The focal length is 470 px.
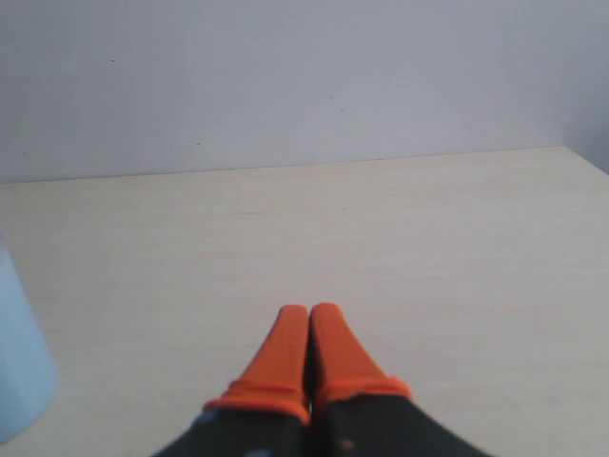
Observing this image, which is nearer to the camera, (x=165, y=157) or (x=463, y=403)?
(x=463, y=403)

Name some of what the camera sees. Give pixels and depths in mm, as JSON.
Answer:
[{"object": "bottle", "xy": [14, 372], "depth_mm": 315}]

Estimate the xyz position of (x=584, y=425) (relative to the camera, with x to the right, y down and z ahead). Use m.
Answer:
(0.187, 0.143, 0.313)

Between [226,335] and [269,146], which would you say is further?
[269,146]

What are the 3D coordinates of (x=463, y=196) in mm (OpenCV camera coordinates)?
(205, -17, 598)

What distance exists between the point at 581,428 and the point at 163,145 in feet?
1.929

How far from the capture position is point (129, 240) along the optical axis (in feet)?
1.772

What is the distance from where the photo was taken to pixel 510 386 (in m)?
0.343

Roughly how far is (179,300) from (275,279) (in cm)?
9.3

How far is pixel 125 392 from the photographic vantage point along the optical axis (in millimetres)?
352

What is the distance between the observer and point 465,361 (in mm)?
364

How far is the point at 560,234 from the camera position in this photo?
0.513 m

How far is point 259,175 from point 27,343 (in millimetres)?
400

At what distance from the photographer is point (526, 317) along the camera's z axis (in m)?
0.404

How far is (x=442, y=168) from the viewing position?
26.41 inches

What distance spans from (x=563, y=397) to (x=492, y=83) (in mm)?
455

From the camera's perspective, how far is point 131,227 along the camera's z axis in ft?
1.862

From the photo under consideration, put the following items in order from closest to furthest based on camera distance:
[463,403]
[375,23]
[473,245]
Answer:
[463,403] < [473,245] < [375,23]
